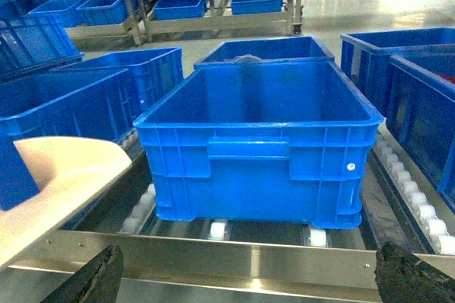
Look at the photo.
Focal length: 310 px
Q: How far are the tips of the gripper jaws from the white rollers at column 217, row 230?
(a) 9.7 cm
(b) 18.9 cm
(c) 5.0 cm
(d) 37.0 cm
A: (d) 37.0 cm
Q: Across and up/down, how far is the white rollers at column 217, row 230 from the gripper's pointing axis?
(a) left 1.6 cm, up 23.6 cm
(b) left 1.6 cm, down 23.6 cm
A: (b) left 1.6 cm, down 23.6 cm
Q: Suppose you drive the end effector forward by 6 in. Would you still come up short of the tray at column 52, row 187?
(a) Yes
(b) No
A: (a) Yes
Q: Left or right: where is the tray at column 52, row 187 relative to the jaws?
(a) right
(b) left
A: (b) left
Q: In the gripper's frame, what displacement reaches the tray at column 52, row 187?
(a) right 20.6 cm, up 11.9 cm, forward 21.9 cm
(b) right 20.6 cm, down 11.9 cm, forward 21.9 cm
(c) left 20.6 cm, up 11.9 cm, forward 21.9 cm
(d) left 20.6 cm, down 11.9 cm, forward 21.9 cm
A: (d) left 20.6 cm, down 11.9 cm, forward 21.9 cm
